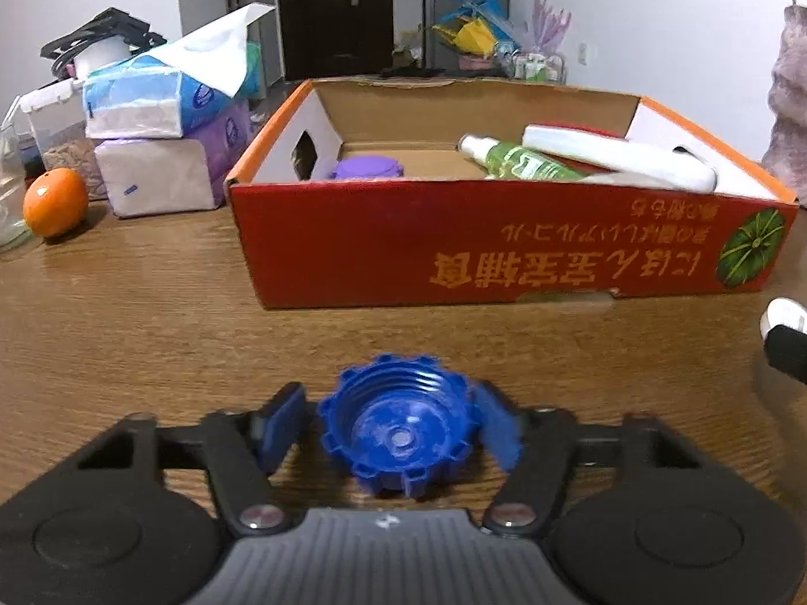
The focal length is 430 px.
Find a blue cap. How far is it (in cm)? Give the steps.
Position in the image: (399, 419)
Edge pixels: (324, 423), (475, 429)
Size in the image = sqrt((475 - 324)**2 + (429 - 423)**2) = 151 px
Real size ~ 4.9 cm
Depth = focal length * real size / size in the image = 430 * 4.9 / 151 = 14.0 cm
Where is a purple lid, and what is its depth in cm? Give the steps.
Position in the image: (364, 167)
Edge pixels: (335, 168), (401, 166)
Size in the image = sqrt((401 - 335)**2 + (168 - 166)**2) = 66 px
Real size ~ 4.9 cm
Depth = focal length * real size / size in the image = 430 * 4.9 / 66 = 31.9 cm
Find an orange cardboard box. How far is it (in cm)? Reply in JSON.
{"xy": [441, 235], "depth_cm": 18.6}
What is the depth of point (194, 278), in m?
0.24
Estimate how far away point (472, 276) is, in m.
0.20
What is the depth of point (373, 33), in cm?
394.6
